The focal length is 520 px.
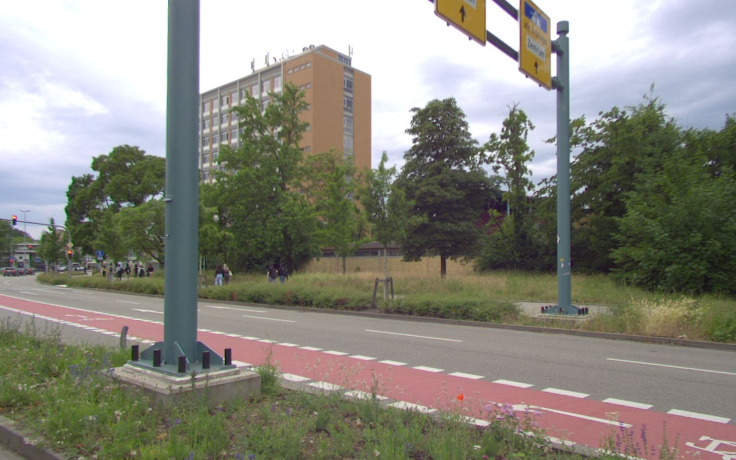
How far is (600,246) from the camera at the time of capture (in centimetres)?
2638

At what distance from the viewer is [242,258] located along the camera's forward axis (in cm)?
5045

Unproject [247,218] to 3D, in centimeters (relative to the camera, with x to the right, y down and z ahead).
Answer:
(-1035, -94, 4512)

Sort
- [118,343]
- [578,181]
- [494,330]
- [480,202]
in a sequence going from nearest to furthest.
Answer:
[118,343] < [494,330] < [578,181] < [480,202]

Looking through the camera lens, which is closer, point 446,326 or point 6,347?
point 6,347

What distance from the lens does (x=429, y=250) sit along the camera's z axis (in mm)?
30839

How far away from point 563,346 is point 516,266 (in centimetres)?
2333

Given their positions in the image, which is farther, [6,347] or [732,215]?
[732,215]

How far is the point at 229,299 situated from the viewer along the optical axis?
24305mm

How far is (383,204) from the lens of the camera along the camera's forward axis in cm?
1772

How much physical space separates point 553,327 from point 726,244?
32.8 feet

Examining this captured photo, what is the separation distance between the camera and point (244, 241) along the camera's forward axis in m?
40.8

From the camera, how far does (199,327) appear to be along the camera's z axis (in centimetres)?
1447

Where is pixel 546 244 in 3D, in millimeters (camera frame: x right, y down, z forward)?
(11715, 928, 33430)

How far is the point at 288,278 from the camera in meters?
29.7

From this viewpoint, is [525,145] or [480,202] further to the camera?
[525,145]

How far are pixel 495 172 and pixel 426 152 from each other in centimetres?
522

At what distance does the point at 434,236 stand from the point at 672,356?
20412mm

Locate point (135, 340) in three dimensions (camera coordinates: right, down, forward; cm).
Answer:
(-498, 230, 1116)

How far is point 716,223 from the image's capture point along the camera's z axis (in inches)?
712

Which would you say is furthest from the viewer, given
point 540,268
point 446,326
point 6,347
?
point 540,268

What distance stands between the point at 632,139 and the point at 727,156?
172 inches

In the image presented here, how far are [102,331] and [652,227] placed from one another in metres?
20.6
